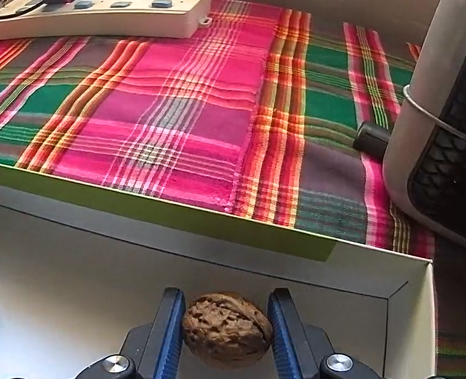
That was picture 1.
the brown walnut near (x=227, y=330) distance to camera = 4 in
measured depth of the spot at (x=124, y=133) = 7 in
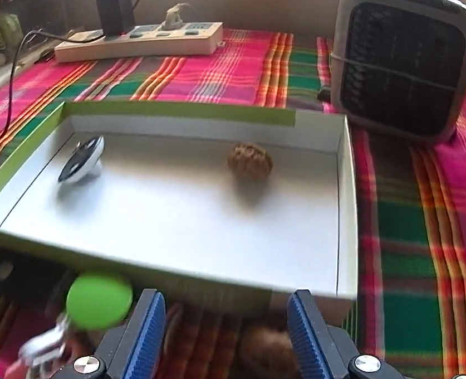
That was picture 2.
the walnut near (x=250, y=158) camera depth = 9 in
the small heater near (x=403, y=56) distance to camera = 9 in
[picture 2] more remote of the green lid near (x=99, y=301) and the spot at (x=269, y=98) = the spot at (x=269, y=98)
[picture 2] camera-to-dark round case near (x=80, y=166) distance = 9 in
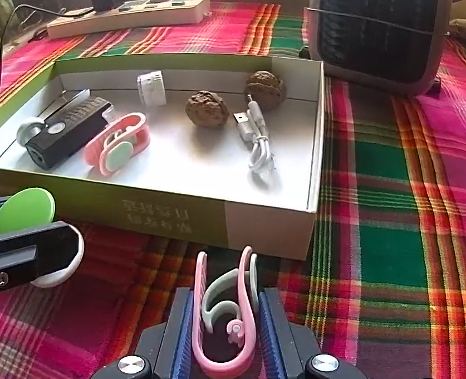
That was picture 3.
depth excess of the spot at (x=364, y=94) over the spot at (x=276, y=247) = 4 in
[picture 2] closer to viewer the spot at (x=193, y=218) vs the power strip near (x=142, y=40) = the spot at (x=193, y=218)
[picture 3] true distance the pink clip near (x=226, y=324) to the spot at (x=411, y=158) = 7 in
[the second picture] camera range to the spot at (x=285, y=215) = 8 in
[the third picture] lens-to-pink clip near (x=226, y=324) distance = 4 in
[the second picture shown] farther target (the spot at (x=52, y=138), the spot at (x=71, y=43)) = the spot at (x=71, y=43)
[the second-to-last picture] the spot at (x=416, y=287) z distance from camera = 7 in
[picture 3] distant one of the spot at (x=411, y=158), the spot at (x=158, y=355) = the spot at (x=411, y=158)
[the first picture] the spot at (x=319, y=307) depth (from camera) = 5 in
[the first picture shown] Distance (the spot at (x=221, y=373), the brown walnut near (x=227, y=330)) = 1 in
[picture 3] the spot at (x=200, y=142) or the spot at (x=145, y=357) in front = the spot at (x=145, y=357)
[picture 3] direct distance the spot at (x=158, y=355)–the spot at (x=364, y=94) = 10 in
